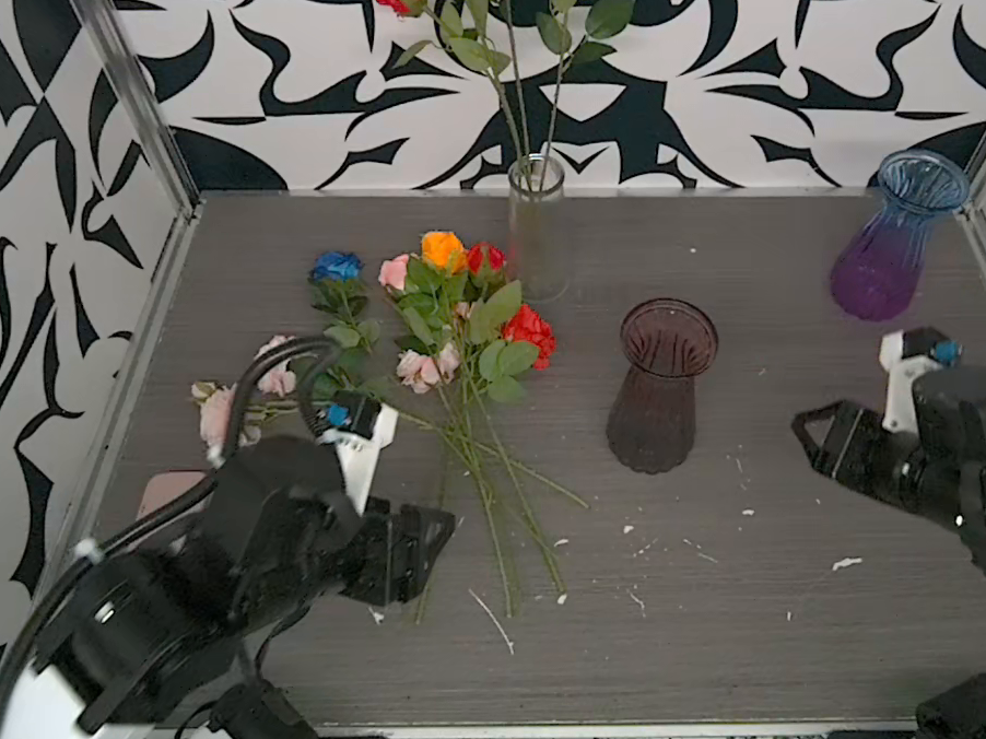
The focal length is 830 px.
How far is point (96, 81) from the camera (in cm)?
106.8
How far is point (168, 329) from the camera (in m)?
1.116
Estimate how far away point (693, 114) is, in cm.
118.6
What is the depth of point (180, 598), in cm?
46.4
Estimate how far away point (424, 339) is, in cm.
100.8
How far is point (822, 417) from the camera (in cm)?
72.3
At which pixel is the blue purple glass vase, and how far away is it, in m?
(879, 271), 1.050 m
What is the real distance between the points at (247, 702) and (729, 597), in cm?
48.0
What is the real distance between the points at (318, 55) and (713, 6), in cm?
52.3
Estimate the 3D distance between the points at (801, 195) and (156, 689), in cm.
110.1
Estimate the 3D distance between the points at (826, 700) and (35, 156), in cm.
101.1
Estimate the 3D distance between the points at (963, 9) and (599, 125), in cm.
49.4
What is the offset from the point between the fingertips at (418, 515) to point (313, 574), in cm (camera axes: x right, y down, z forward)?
-4.8, -0.2, -14.4
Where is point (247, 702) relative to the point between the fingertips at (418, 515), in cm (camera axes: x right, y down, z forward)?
-13.5, 14.6, -2.2
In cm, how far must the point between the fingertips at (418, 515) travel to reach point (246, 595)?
20.5
